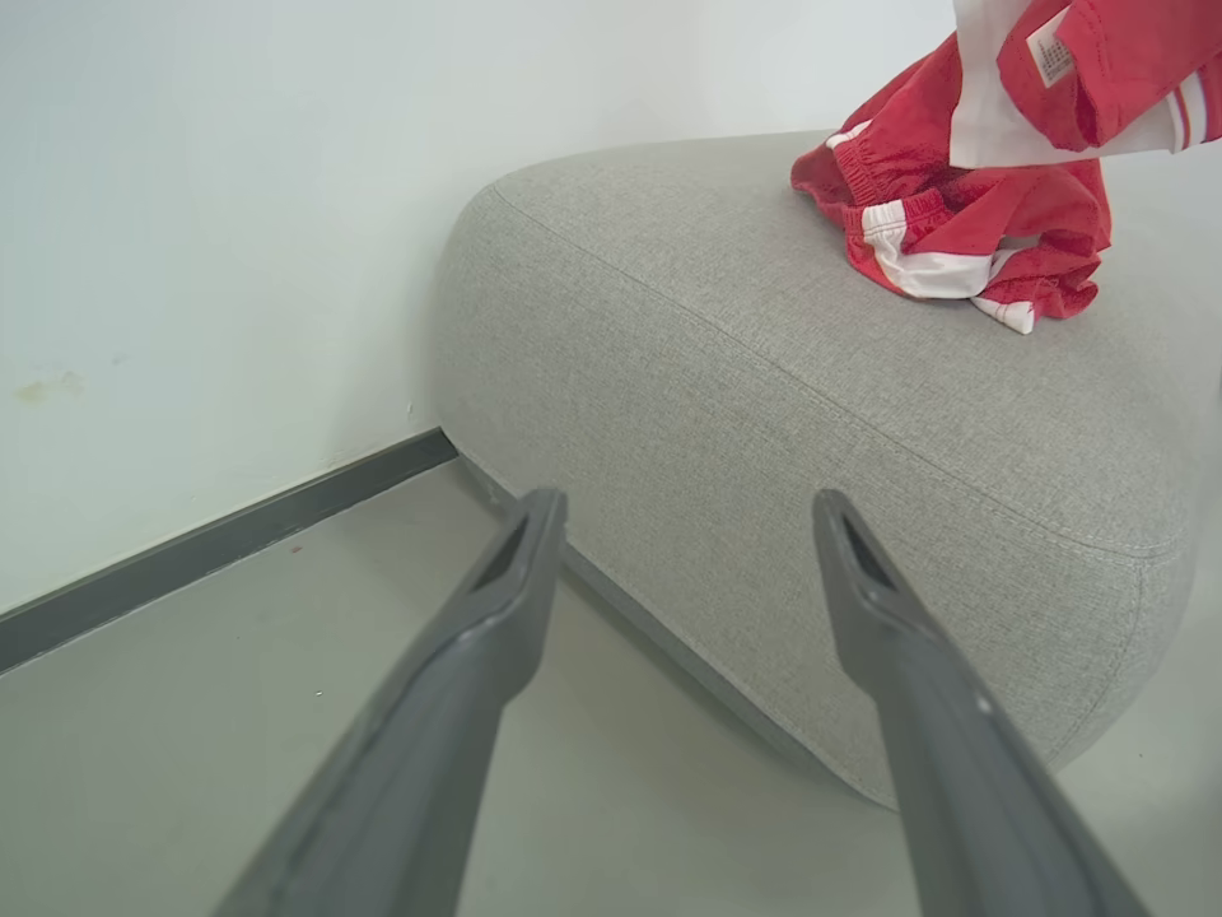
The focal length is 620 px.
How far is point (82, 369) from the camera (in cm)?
37.7
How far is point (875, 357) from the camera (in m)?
0.36
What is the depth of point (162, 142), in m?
0.35
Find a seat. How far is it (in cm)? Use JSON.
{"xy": [756, 371], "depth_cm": 36.1}
